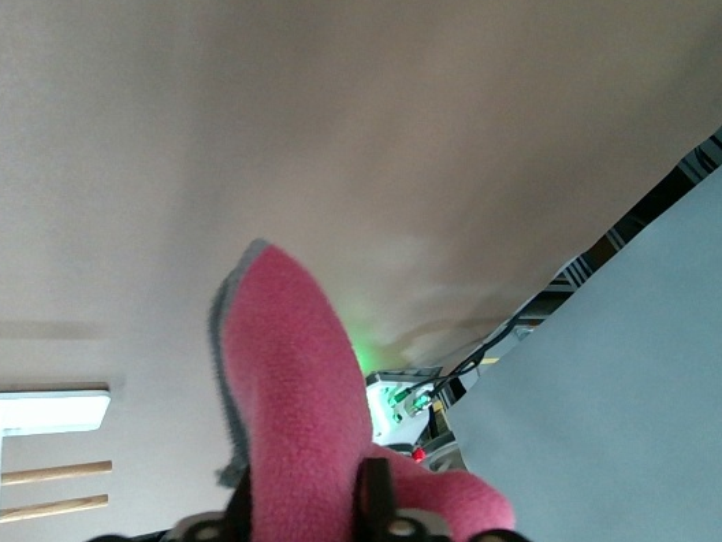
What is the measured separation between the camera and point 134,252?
506 millimetres

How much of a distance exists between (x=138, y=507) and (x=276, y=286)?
115.9 cm

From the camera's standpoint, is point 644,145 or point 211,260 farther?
point 644,145

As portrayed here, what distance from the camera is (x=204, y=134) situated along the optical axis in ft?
1.40

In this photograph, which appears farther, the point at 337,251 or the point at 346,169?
the point at 337,251

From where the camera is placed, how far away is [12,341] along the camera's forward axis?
55.6 cm

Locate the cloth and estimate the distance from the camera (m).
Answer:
(290, 371), 0.142 m

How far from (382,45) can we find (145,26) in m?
0.17

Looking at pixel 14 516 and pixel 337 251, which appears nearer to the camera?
pixel 337 251

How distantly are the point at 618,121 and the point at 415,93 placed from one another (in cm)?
26.6

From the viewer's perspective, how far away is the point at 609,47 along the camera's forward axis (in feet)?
1.62

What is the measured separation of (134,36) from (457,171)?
334mm

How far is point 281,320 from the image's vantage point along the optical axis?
153mm

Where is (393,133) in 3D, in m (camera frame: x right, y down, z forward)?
(0.029, -0.126, 0.492)

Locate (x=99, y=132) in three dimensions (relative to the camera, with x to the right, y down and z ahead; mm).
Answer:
(-196, -104, 394)

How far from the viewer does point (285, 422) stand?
0.433 ft

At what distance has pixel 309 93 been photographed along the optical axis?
16.81 inches

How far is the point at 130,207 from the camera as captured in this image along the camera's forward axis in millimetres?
462
